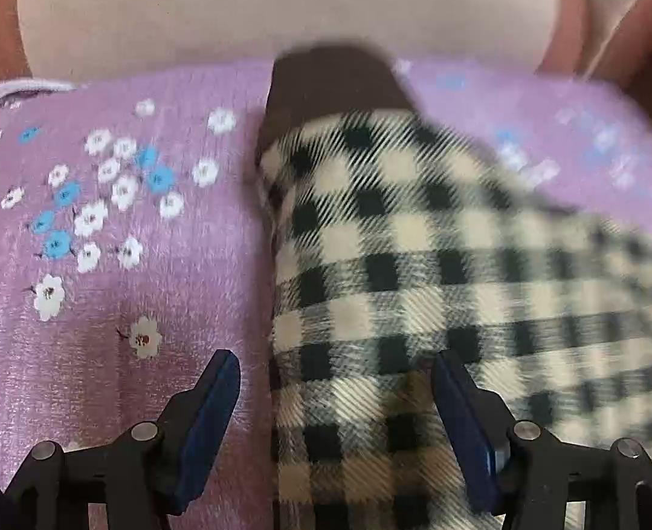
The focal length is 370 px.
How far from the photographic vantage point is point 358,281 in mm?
133

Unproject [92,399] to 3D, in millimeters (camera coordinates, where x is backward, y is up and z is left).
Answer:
(-151, -67, 117)

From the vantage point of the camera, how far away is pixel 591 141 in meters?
0.31

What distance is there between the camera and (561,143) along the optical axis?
0.970 ft

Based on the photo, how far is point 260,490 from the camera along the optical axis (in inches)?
5.66

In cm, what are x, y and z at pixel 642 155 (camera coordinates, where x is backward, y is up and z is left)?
(-32.8, 13.7, -39.6)

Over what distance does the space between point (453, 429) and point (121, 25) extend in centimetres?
40.2

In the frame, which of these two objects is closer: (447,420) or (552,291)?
(447,420)

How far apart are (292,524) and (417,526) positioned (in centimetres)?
4.3

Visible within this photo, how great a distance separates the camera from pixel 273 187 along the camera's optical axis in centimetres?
17.8

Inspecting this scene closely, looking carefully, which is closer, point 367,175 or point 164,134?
point 367,175

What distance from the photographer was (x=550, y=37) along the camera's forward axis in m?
0.35

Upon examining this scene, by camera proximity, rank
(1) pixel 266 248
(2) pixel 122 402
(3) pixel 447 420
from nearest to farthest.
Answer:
(3) pixel 447 420, (2) pixel 122 402, (1) pixel 266 248

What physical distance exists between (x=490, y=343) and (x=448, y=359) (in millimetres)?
30

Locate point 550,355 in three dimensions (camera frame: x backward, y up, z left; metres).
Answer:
(-0.123, -0.035, -0.087)

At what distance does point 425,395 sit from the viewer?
0.11 metres

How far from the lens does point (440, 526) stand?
0.09 m

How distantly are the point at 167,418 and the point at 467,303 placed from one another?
0.10 metres

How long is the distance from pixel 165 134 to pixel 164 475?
246 mm

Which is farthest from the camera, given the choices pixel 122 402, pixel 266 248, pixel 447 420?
pixel 266 248

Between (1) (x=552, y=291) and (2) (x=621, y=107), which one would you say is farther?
(2) (x=621, y=107)

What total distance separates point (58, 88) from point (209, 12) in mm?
181

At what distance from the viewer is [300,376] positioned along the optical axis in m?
0.13
